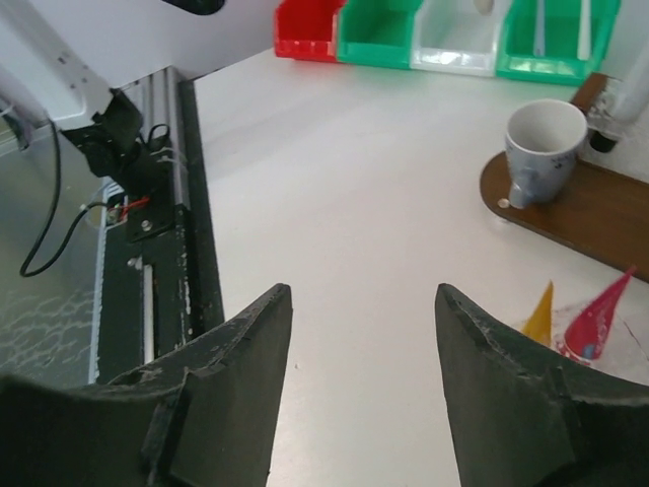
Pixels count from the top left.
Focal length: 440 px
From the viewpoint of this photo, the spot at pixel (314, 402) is 42.4 cm away.
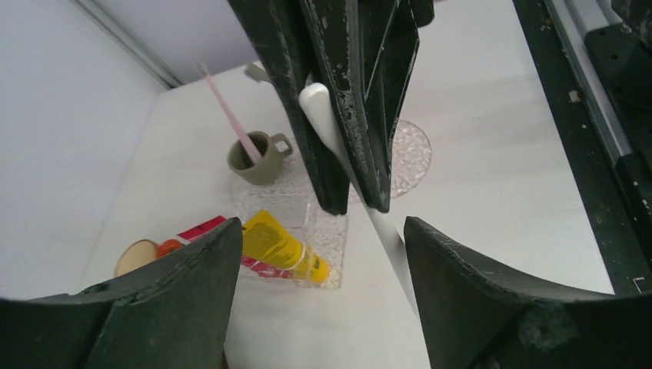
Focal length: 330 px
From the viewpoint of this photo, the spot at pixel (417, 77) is 46.4 cm away.
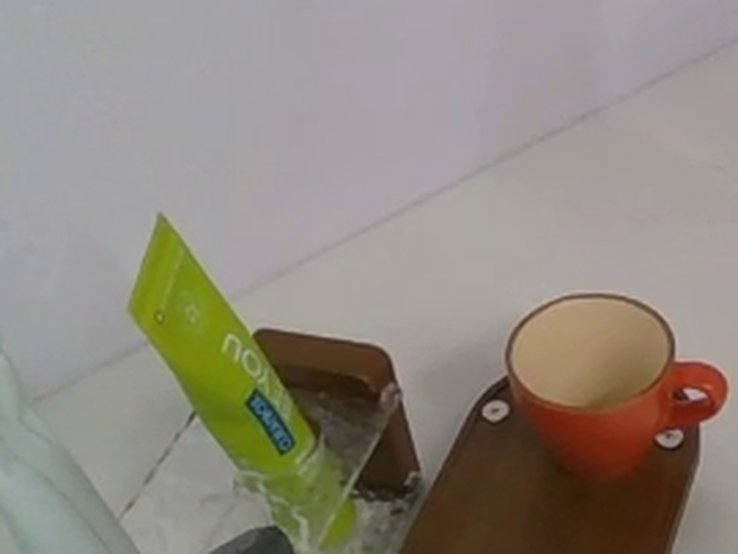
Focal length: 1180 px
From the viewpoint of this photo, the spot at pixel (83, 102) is 55.4 cm away.
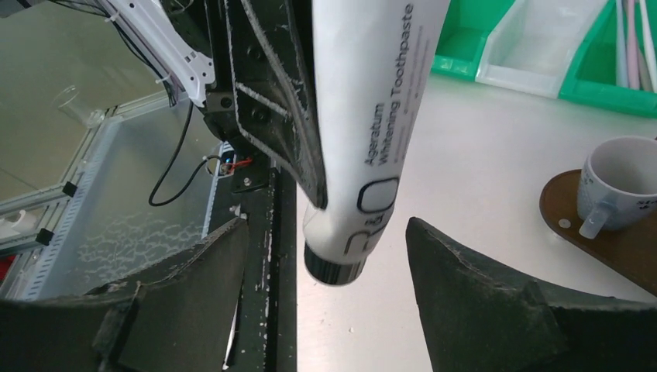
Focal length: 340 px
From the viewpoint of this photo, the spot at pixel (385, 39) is 7.8 cm away.
